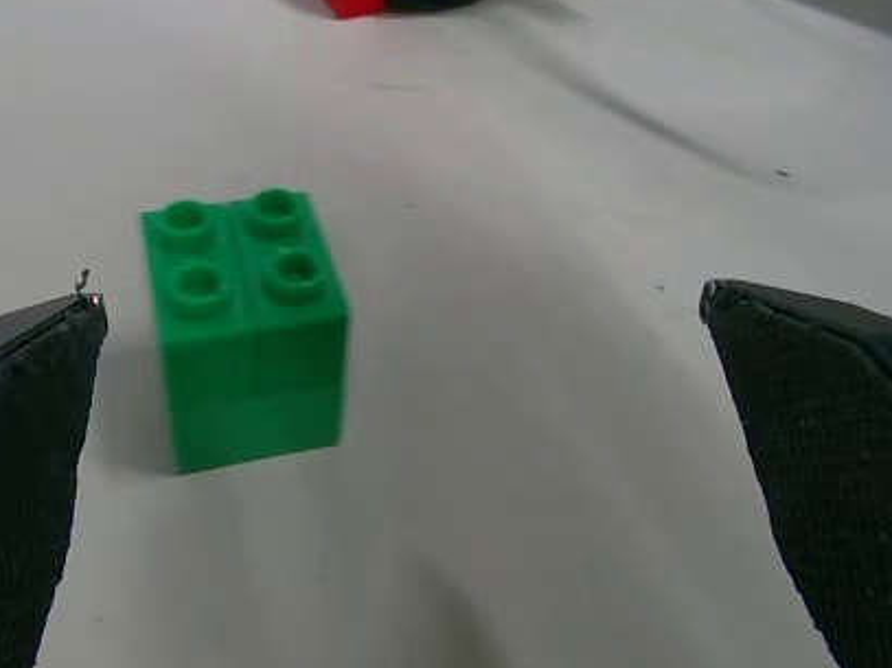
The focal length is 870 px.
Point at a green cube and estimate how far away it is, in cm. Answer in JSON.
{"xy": [244, 327], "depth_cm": 13.5}
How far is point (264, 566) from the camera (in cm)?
14.5
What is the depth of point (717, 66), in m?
0.27
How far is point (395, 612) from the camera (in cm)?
13.9
